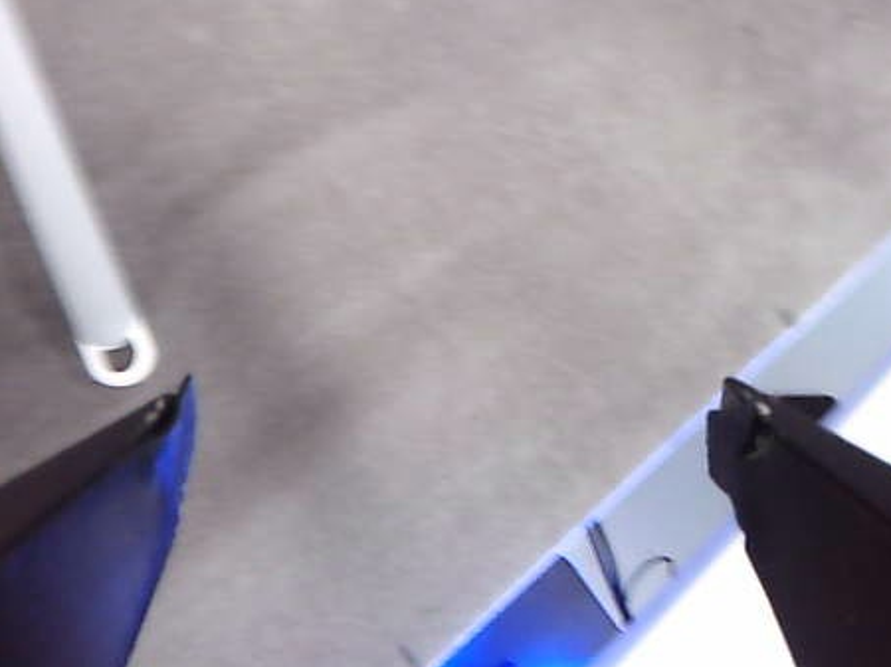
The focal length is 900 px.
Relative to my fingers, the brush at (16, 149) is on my left.
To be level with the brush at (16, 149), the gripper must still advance 17.2 cm.
